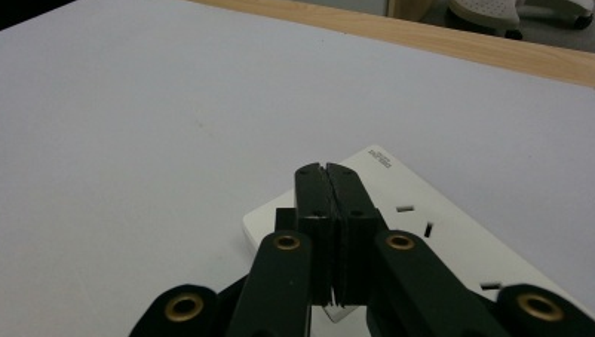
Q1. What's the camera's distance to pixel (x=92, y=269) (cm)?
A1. about 17 cm

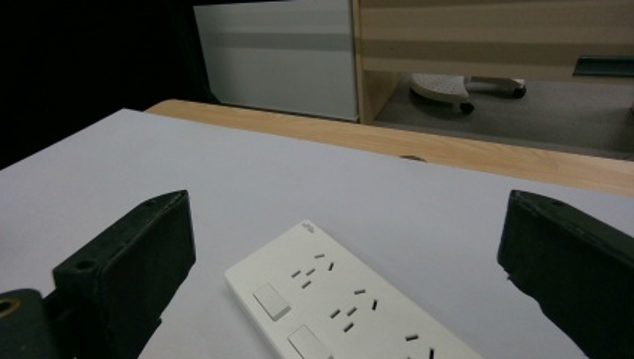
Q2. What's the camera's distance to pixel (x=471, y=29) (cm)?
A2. about 121 cm

